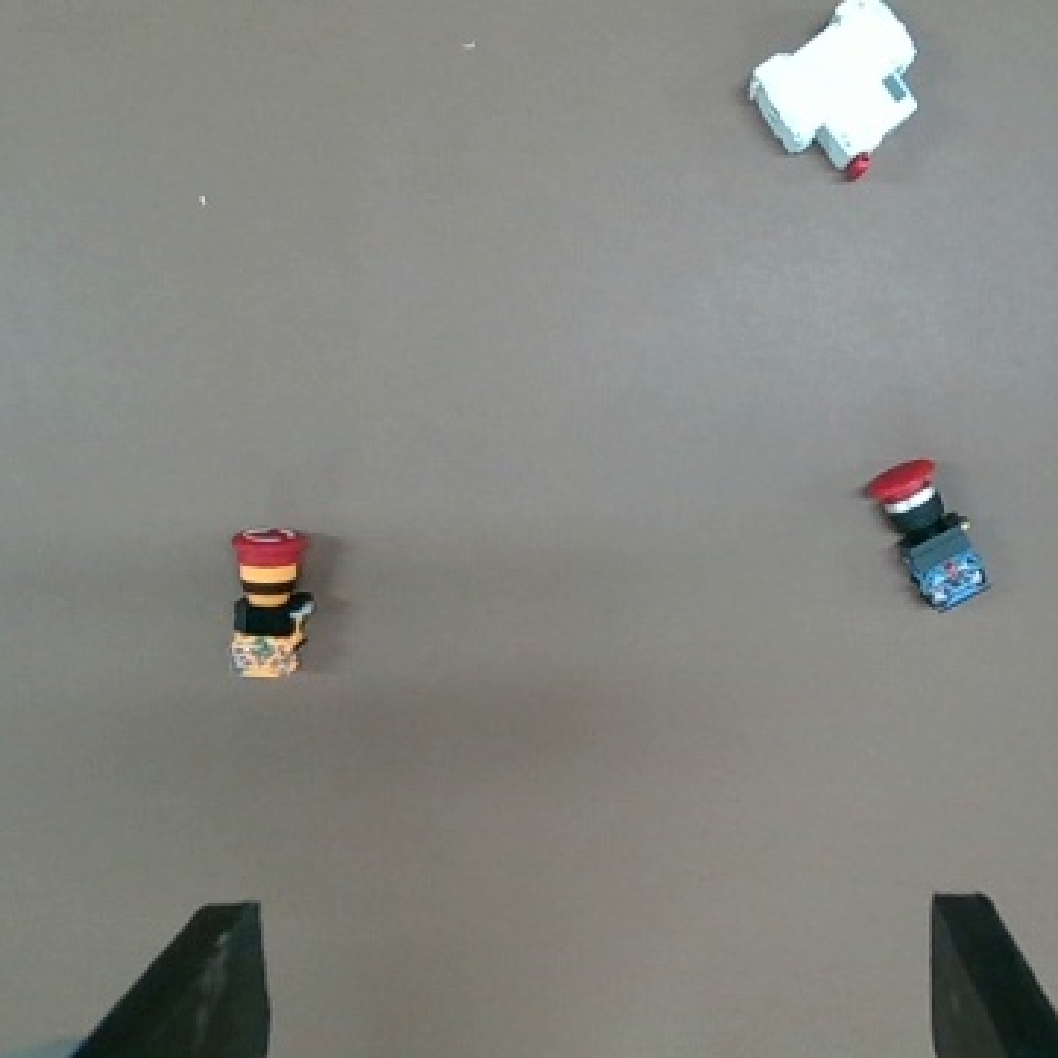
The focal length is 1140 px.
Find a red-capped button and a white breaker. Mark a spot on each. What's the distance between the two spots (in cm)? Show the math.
Red-capped button: at (927, 534), depth ≈ 62.0 cm
White breaker: at (839, 83), depth ≈ 57.9 cm
Gap in the image plane ≈ 23.8 cm
Depth gap = 62.0 - 57.9 = 4.1 cm
Straight-line distance = sqrt(gap in the image plane^2 + depth gap^2) = sqrt(23.8^2 + 4.1^2) = 24.2 cm
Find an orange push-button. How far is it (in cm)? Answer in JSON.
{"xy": [271, 605], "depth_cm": 61.0}
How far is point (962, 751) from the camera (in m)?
0.654
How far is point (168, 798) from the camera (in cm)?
64.8
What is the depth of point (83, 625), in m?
0.638
